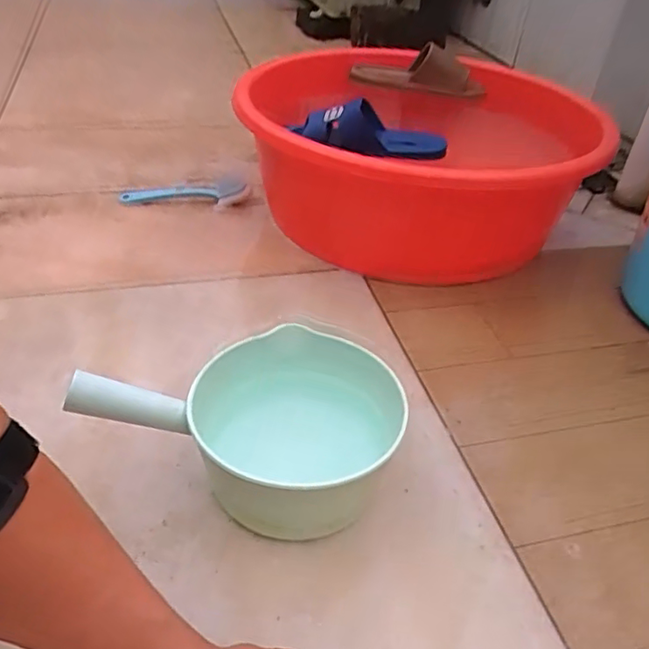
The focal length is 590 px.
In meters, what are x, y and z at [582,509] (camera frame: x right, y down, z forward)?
(0.254, 0.182, 0.584)

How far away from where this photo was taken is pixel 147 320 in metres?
0.781

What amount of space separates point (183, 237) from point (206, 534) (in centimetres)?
53.5

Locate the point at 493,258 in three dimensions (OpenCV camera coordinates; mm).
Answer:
(266, -104, 931)

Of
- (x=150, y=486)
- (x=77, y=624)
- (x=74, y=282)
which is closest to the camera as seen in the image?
(x=77, y=624)

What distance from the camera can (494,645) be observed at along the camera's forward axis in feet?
1.589

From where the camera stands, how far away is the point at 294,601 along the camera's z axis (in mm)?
501

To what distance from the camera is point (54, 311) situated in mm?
801

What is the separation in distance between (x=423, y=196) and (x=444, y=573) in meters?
0.452

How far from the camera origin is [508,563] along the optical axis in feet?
1.790

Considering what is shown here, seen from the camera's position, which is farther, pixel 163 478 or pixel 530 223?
pixel 530 223

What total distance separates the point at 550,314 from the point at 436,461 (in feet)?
1.086

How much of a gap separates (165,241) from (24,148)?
1.642 feet

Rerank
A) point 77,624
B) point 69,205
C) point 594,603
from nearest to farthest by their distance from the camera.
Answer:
point 77,624 → point 594,603 → point 69,205

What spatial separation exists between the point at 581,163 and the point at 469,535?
504mm

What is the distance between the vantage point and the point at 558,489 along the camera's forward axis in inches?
23.74

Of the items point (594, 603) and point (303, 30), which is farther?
point (303, 30)

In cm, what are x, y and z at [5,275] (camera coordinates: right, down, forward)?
(-45.7, -7.0, 85.0)

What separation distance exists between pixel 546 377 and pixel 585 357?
0.079 m

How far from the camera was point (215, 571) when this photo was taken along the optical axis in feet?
1.713

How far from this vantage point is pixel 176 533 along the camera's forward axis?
0.544 m

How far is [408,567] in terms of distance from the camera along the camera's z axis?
532 mm

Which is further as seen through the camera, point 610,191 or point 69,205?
point 610,191
